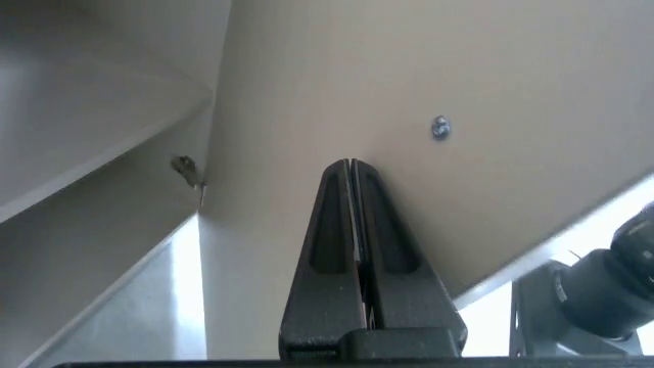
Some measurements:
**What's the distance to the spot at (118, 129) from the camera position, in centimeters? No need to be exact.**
The distance from the camera to the spot at (118, 129) is 37 centimeters.

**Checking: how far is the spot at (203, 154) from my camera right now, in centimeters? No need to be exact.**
The camera sees the spot at (203, 154) at a depth of 54 centimeters.

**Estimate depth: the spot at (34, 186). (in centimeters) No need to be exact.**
Measured from the camera, the spot at (34, 186) is 30 centimeters away.

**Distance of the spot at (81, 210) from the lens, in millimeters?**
Seen from the camera, the spot at (81, 210) lies at a depth of 565 millimeters.

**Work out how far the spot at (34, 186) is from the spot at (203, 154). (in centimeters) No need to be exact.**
The straight-line distance between the spot at (34, 186) and the spot at (203, 154) is 26 centimeters.

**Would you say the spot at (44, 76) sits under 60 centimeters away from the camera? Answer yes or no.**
Yes

